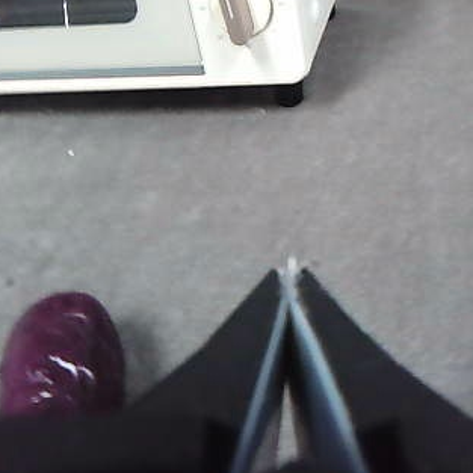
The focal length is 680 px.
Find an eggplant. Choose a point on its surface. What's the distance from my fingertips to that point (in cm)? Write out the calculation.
Where the fingertips would meet: at (291, 284), depth ≈ 13.4 cm
Eggplant: at (64, 354), depth ≈ 24.3 cm
Forward = object depth − fingertip depth = 24.3 − 13.4 = 10.9 cm
Right of the fingertips ≈ -8.1 cm
Down from the fingertips ≈ 4.6 cm
Total distance = √(forward² + right² + down²) = √(10.9² + (-8.1)² + 4.6²) = 14.3 cm
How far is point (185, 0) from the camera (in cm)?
39.8
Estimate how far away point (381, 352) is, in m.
0.096
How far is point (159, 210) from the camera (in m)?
0.369
